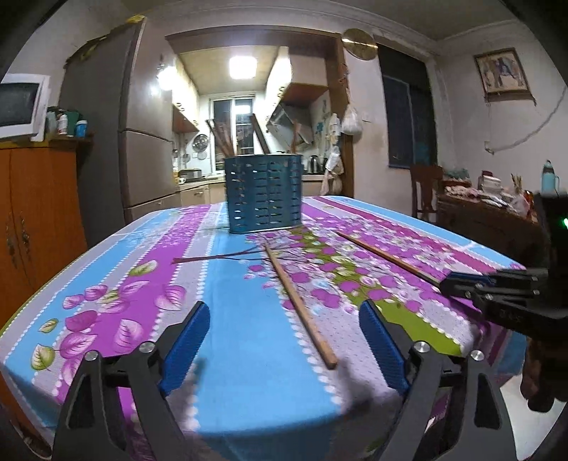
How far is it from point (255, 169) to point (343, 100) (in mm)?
1541

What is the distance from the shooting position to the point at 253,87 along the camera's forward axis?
2.924 m

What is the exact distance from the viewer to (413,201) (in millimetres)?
1749

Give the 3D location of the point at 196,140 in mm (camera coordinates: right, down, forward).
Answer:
(-1430, -1669, 3129)

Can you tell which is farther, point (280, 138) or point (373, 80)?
point (280, 138)

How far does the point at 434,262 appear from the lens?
24.4 centimetres

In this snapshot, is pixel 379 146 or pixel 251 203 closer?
pixel 251 203

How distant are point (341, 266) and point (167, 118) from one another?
54.00 inches

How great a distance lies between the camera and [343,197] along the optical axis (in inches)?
32.24

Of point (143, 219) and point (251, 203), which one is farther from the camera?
point (143, 219)

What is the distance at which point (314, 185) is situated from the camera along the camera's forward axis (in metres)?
1.834

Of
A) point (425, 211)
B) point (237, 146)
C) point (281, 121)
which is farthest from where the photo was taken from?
point (237, 146)

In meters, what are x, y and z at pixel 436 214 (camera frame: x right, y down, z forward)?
(1.491, -0.261, 1.742)

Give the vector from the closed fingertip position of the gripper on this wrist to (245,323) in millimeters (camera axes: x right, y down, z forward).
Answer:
(-29, 30, 32)

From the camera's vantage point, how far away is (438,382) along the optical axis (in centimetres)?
4.5

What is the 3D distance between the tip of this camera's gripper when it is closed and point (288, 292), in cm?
7.1

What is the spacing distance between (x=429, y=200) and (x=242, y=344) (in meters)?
2.186

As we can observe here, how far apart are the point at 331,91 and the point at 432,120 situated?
1205 mm

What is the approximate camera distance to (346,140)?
60.42 inches

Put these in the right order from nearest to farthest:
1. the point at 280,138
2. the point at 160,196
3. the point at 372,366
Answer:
the point at 372,366
the point at 160,196
the point at 280,138

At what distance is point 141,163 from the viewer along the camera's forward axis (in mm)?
829

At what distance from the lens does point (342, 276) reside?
0.756 feet

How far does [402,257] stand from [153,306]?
305 mm

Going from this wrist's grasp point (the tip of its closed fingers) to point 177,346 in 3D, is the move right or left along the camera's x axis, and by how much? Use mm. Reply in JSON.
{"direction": "left", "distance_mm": 41}

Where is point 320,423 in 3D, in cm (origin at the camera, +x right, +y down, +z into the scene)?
(1.9, 9.1, 8.0)

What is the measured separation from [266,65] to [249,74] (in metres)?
0.343

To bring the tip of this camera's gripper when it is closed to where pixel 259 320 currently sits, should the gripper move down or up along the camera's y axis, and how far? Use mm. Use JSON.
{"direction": "down", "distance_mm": 28}
